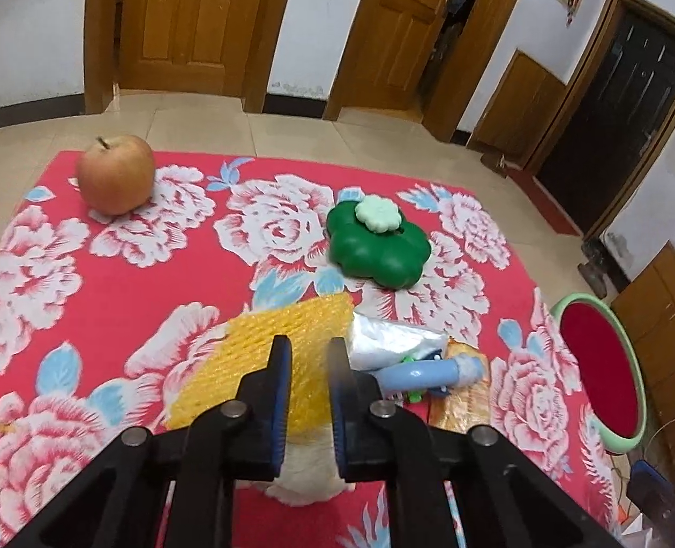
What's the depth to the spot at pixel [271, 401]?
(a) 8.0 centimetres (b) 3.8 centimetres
a
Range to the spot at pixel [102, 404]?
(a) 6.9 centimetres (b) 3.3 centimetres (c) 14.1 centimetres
c
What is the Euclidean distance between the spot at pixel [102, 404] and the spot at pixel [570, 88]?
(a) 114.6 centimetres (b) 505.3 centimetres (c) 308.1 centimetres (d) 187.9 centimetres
c
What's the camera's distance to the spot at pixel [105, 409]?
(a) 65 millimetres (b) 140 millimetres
b
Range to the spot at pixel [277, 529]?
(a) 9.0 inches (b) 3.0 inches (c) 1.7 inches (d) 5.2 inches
d
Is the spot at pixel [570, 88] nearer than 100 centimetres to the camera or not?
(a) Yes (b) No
b
